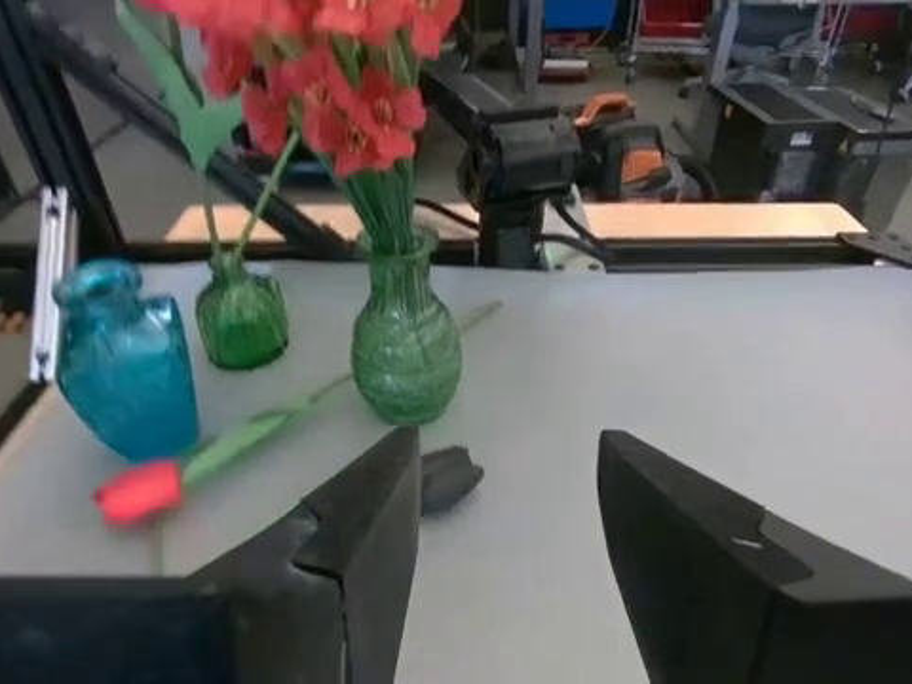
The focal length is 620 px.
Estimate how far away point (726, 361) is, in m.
0.467
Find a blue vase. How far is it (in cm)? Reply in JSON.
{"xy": [128, 371], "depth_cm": 34.5}
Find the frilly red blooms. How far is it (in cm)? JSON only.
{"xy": [329, 69], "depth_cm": 23.5}
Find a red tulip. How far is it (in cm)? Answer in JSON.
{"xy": [141, 489], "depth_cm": 34.5}
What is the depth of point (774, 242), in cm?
58.9
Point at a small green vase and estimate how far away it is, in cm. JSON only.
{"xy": [242, 312], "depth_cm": 45.2}
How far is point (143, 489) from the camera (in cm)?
34.5
